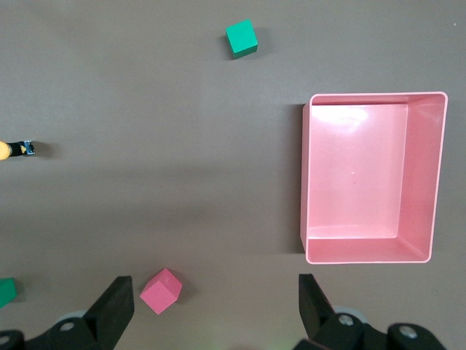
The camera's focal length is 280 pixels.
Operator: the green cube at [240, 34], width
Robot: 0.051 m
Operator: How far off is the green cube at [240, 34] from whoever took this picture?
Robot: 0.533 m
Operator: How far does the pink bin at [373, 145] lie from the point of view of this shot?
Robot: 0.607 m
